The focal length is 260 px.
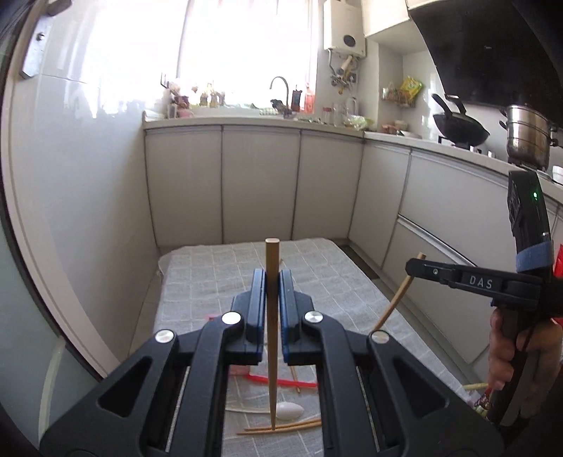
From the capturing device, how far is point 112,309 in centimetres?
51.1

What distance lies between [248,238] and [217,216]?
0.20 metres

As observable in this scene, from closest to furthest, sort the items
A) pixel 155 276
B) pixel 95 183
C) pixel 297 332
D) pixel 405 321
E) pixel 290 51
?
pixel 297 332
pixel 405 321
pixel 95 183
pixel 155 276
pixel 290 51

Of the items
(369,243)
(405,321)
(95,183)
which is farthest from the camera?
(369,243)

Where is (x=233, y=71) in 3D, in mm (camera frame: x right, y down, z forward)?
(-275, -1098, 1305)

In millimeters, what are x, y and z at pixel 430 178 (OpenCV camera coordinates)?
(637, -168, 676)

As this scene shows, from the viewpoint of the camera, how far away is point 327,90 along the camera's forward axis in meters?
1.41

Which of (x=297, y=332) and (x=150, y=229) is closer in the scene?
(x=297, y=332)

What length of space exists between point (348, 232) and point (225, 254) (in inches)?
35.37

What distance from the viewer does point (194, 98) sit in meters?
1.27

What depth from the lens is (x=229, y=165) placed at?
98.7 cm

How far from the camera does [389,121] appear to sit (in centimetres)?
128.4

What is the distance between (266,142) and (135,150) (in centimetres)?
60.7

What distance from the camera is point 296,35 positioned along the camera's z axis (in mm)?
1253

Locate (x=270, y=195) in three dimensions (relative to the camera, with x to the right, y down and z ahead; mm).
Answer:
(0, -128, 1093)

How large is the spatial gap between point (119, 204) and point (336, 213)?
43.21 inches

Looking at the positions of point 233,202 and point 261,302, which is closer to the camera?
point 261,302

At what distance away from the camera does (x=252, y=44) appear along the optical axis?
1.24 metres

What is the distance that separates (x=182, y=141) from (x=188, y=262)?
0.59m

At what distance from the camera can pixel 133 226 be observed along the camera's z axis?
772 mm

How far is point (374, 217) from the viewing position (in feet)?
3.47

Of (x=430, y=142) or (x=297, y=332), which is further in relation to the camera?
(x=430, y=142)

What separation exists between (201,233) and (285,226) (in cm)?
45.0
